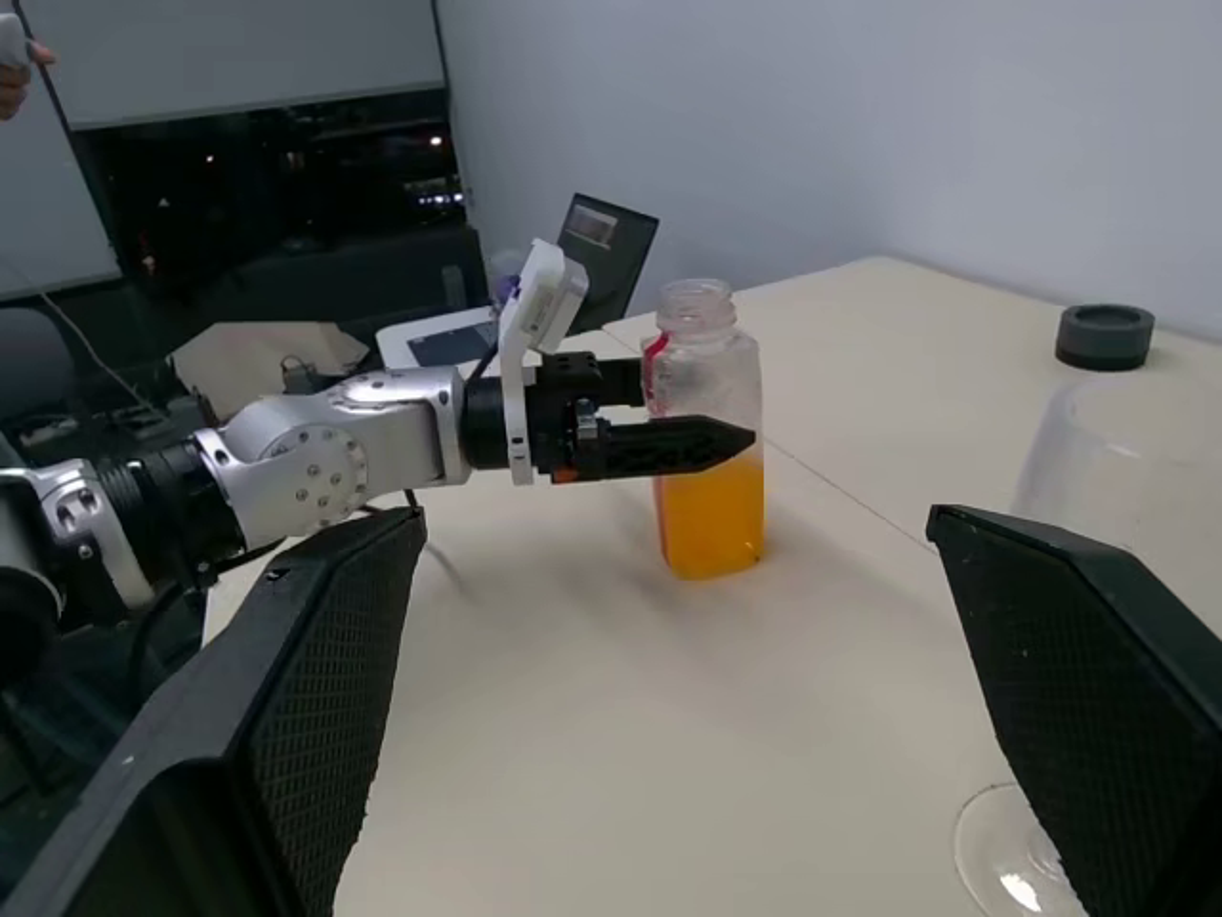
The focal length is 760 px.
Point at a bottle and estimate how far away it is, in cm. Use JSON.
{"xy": [701, 362], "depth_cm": 36.2}
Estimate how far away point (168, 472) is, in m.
0.31
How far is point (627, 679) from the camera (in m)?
0.35
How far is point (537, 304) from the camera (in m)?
0.34
